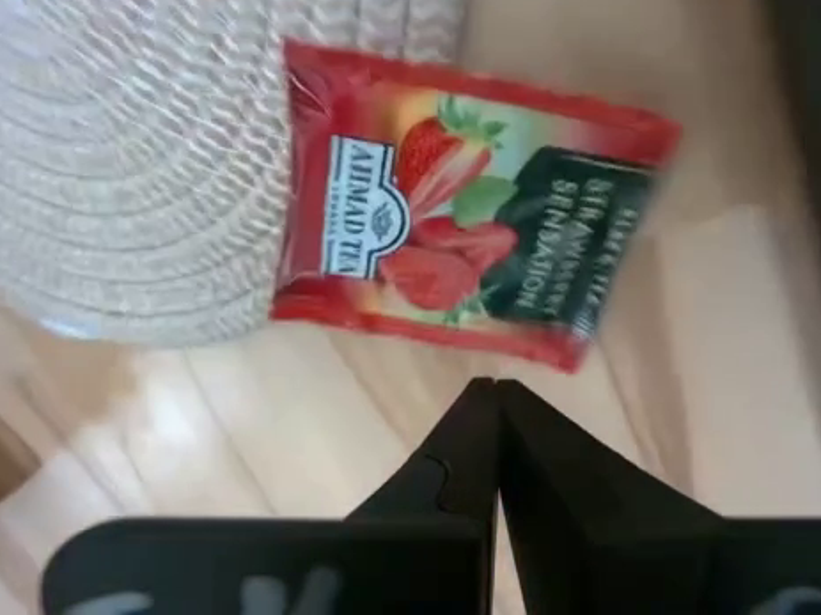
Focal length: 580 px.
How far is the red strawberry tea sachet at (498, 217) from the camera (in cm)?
12.1
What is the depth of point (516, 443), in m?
0.08
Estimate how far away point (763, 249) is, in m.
0.12
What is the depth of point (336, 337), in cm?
15.5
